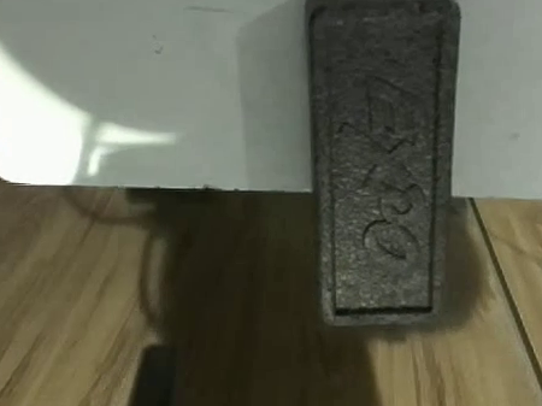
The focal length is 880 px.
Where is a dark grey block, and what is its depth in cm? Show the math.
Pixel: (382, 24)
Edges: (313, 153), (451, 153)
Size in the image = 451 - 313 = 138 px
True size: about 4.8 cm
Depth = focal length * true size / size in the image = 880 * 4.8 / 138 = 30.6 cm
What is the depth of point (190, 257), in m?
0.931
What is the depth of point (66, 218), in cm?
102.0
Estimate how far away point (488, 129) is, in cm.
33.0
